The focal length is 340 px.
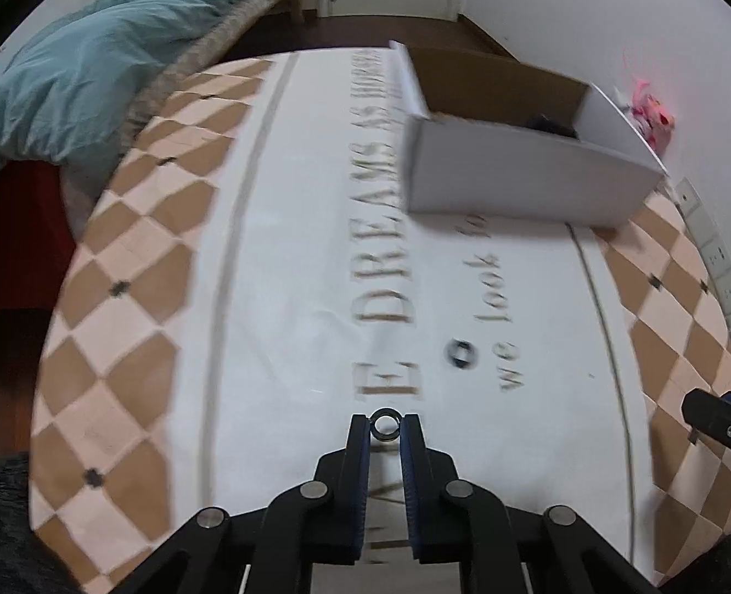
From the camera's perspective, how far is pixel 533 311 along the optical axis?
0.565ft

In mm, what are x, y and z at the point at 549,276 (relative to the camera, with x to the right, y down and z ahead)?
(111, -15, 184)

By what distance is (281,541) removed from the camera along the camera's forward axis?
50 mm

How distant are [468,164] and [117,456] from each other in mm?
247

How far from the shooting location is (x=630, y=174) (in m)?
0.154

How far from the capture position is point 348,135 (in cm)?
24.2

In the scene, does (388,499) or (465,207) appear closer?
(388,499)

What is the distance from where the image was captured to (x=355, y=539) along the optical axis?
0.187 ft

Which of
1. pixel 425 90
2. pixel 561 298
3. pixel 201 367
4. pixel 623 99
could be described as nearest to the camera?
pixel 201 367

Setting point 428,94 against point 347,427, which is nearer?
point 347,427

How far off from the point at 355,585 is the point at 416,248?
177 mm

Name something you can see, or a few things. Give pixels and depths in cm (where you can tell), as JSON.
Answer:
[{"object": "open white cardboard box", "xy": [517, 178], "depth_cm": 17.4}, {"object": "teal blanket", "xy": [67, 73]}, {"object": "small silver ring", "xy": [384, 423]}]

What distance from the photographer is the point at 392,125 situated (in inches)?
9.85

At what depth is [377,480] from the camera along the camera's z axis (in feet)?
0.431

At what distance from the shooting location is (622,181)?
0.161 m

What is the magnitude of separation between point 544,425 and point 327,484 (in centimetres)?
12.3

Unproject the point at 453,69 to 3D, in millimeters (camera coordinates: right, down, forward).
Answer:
(65, -181, 215)

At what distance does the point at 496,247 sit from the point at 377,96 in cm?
19.0
